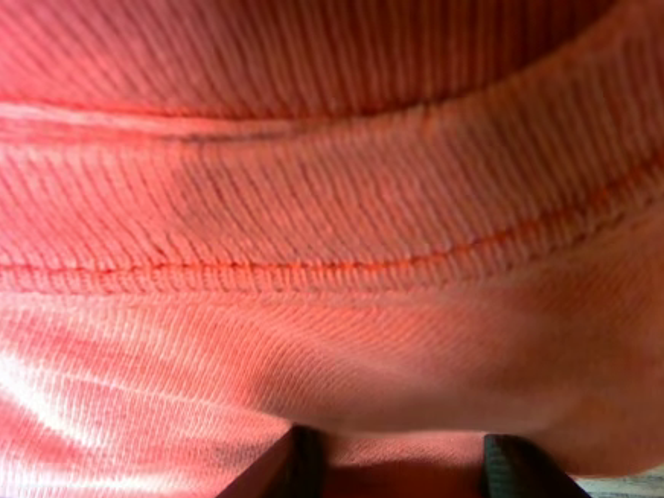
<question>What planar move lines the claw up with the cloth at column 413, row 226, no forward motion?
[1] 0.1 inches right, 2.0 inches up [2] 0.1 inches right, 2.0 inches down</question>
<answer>1</answer>
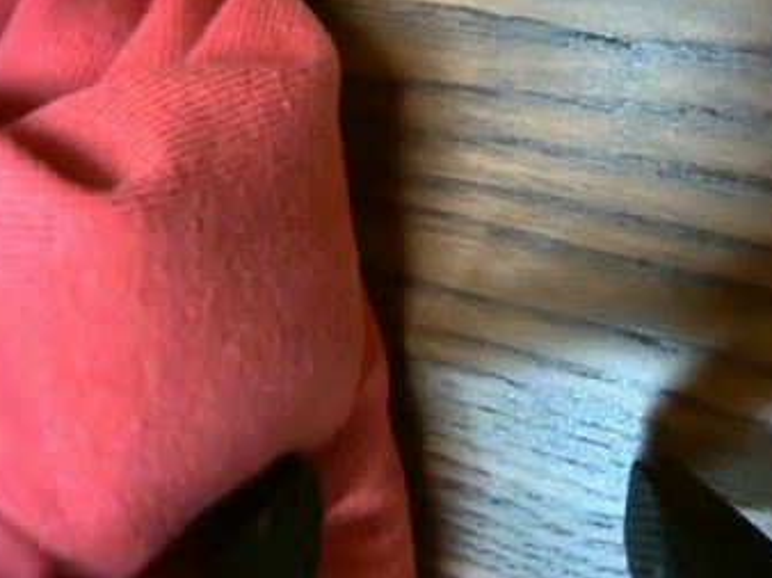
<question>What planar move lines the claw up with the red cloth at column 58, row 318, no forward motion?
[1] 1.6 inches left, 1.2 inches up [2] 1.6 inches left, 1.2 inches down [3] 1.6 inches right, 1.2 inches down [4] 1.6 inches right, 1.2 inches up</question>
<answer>1</answer>
